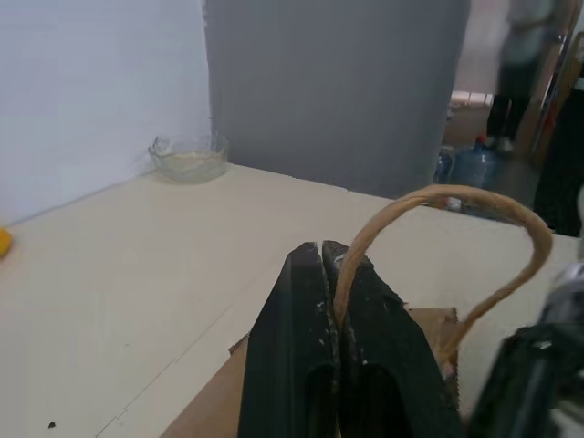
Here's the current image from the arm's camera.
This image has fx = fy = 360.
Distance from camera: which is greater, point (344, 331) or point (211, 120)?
point (211, 120)
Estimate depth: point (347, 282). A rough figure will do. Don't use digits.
seven centimetres
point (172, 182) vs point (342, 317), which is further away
point (172, 182)
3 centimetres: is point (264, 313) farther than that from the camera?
yes
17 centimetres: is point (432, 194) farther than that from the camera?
no
